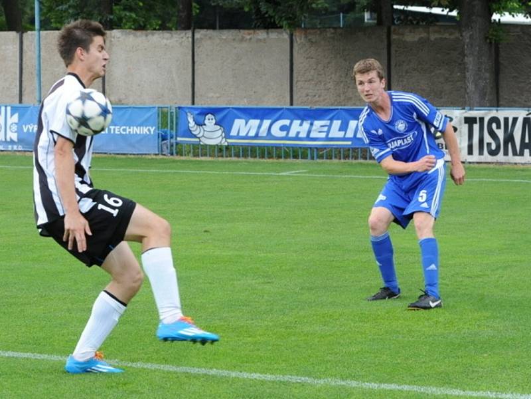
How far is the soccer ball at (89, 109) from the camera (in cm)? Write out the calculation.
Opposite edges: (89, 88), (89, 136)
Real span ≈ 25.1 cm
Apparent span = 136 - 88 = 48 px
Focal length ≈ 1160 px
Depth = focal length * real span / apparent span = 1160 * 25.1 / 48 = 606.6 cm
